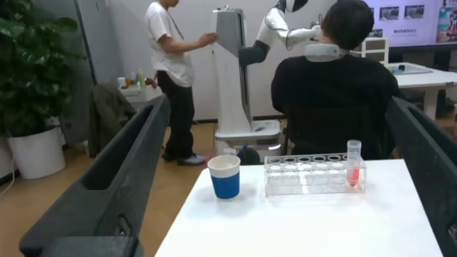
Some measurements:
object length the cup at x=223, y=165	10 centimetres.
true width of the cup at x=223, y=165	6 centimetres.
